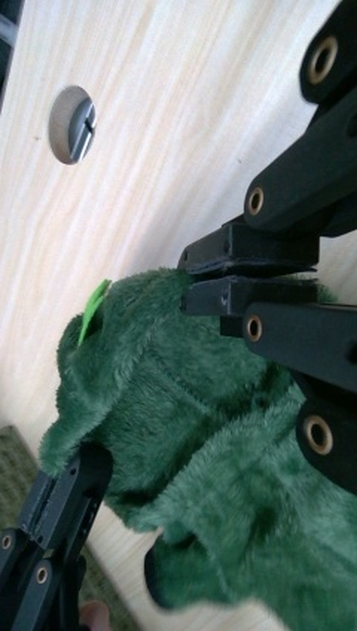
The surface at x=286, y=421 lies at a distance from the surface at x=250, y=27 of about 18.0 centimetres.
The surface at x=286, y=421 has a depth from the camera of 11.9 centimetres.
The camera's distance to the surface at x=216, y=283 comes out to 8.0 centimetres.
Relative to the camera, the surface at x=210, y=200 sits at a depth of 17.9 centimetres.
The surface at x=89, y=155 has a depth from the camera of 22.1 centimetres.
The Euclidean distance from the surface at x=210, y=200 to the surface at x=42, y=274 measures 16.3 centimetres.
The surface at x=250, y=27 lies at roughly 15.4 centimetres from the camera.
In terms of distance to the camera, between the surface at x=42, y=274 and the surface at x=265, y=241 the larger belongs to the surface at x=42, y=274.
